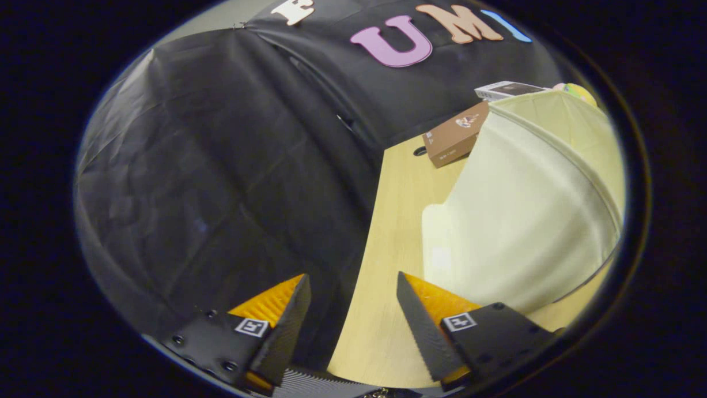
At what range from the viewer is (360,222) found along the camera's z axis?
67.0 cm

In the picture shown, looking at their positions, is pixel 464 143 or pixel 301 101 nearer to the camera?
pixel 464 143

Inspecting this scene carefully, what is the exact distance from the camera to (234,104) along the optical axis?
416 mm

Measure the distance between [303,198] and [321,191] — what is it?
0.235ft

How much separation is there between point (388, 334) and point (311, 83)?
0.956 meters

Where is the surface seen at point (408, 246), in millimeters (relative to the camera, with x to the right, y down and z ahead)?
(100, 97, 322)

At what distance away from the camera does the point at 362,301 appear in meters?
0.269

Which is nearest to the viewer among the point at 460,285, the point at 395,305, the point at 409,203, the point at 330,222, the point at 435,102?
the point at 460,285

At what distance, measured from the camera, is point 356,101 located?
0.746 meters

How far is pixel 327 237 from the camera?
555mm

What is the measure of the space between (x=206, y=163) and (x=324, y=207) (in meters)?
0.374

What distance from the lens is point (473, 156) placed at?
0.247 metres

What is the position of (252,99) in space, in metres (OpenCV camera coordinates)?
(-0.325, -0.370, 0.463)

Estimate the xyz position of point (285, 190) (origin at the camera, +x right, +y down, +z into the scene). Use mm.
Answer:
(-187, -27, 496)

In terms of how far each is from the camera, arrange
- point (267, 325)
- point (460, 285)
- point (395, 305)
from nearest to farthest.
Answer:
point (267, 325), point (460, 285), point (395, 305)

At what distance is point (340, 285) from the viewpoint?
53.1 centimetres

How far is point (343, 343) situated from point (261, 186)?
1.432 ft

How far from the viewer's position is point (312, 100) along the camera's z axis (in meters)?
0.633

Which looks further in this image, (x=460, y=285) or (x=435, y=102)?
(x=435, y=102)

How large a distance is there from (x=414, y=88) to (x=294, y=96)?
1.649 ft

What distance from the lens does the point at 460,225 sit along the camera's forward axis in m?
0.257

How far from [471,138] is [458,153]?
54mm

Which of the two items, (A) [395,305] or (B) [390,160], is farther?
(B) [390,160]
